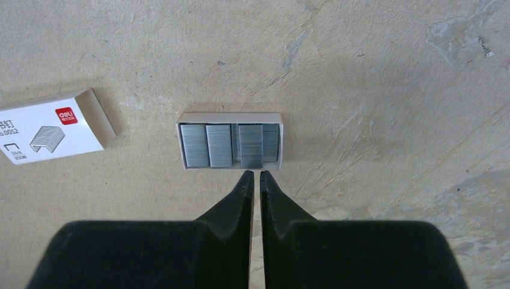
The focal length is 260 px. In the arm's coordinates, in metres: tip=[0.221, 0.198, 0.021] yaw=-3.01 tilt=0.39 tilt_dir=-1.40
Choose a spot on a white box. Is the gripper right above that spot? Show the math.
White box: at (55, 126)
Spot straight below the gripper: (257, 162)
Error right in the image ≈ -0.101 m
Error up in the image ≈ 0.034 m
Image right, in the arm's axes = (cos(yaw), sin(yaw)) = (cos(-3.01), sin(-3.01)) = (-0.991, -0.131)
Image up, in the arm's axes = (-sin(yaw), cos(yaw)) = (0.131, -0.991)
Move = error right × image right + error up × image up = -0.101 × (-0.991, -0.131) + 0.034 × (0.131, -0.991) = (0.105, -0.020) m
Goal = tip + move = (0.221, 0.198) + (0.105, -0.020) = (0.326, 0.178) m
Distance to move = √(0.105² + (-0.020)²) = 0.107 m
Lined up (within 0.02 m)? 0.107 ≥ 0.02, so no
